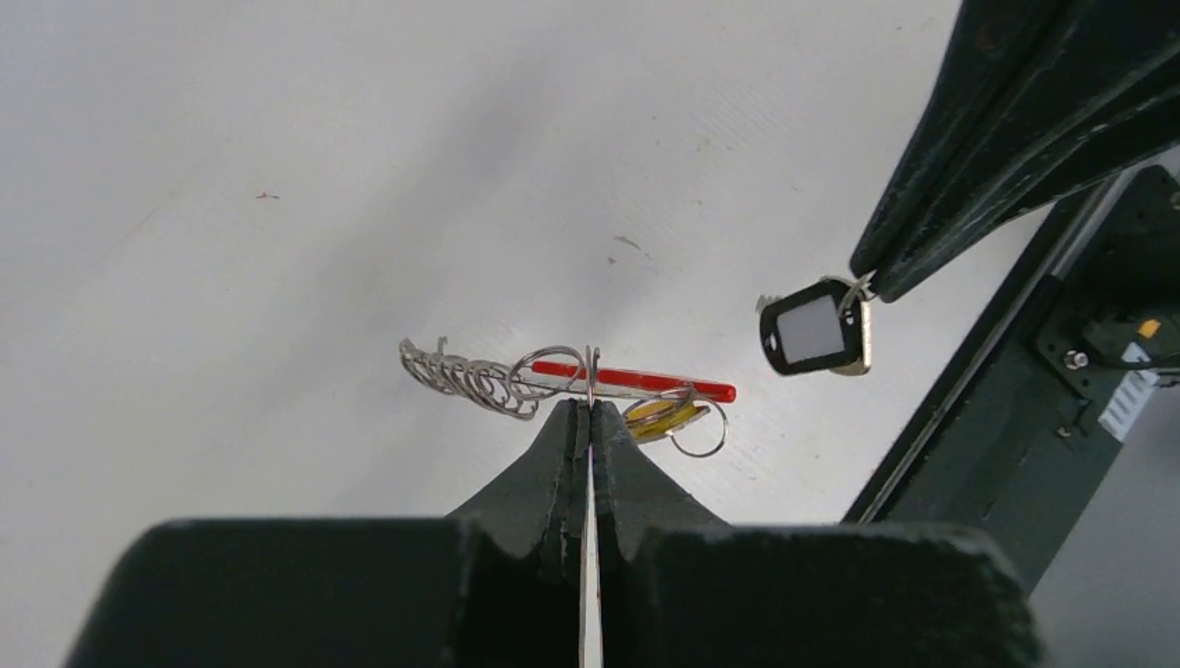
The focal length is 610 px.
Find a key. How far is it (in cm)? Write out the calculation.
Location: (817, 340)
Edges: (815, 284), (815, 370)
Span in pixels = 370 − 284 = 86 px
Physical span ≈ 2.2 cm
Depth = focal length × physical span / span in pixels = 610 × 2.2 / 86 = 15.6 cm
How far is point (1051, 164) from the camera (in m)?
0.123
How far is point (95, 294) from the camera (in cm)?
32.3
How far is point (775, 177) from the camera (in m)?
0.416
